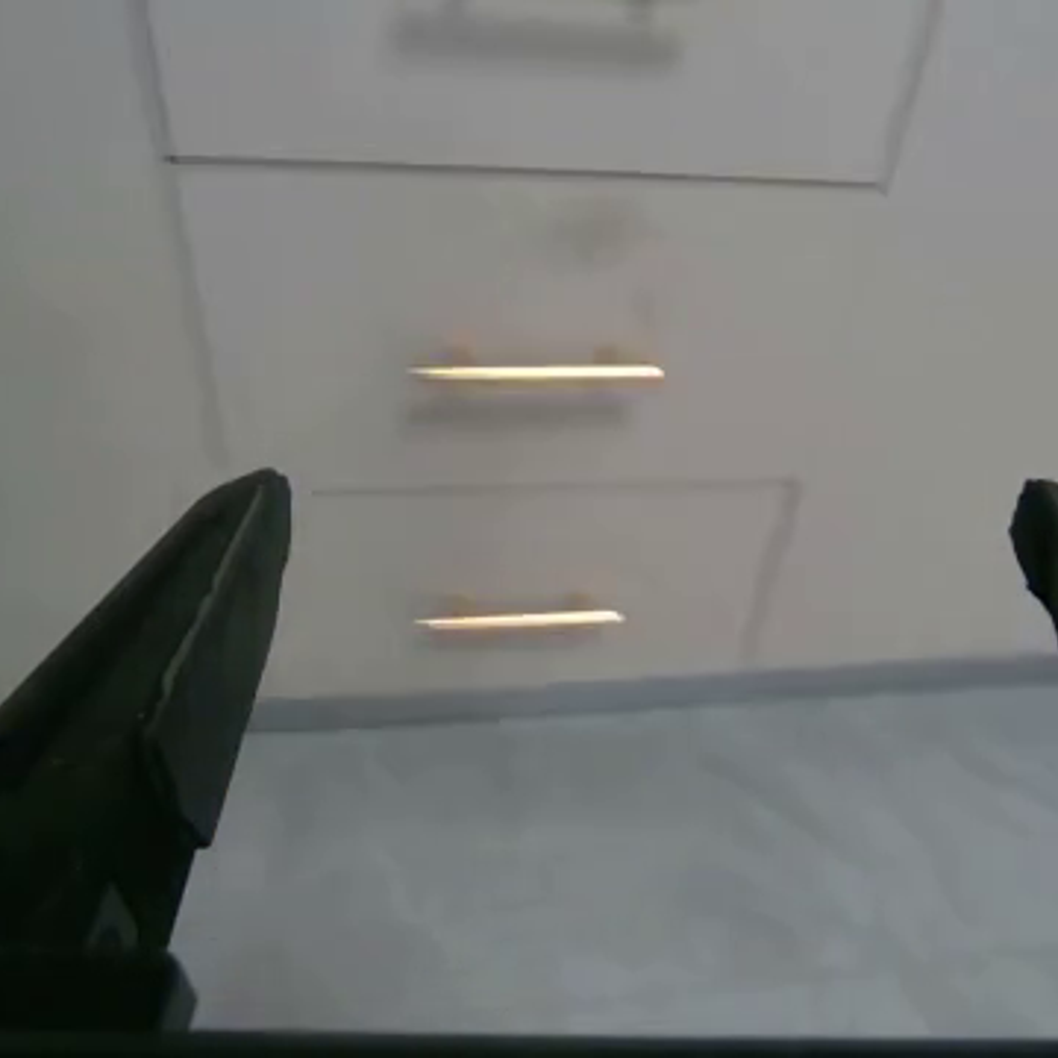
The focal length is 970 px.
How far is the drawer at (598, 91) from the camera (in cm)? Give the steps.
Real size: about 41.0 cm
Edge pixels: (163, 91), (903, 91)
Size in pixels = 903 - 163 = 740 px
Depth = focal length * real size / size in pixels = 970 * 41.0 / 740 = 53.7 cm
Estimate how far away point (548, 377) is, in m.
0.64
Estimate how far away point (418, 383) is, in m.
0.64
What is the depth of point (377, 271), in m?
0.58
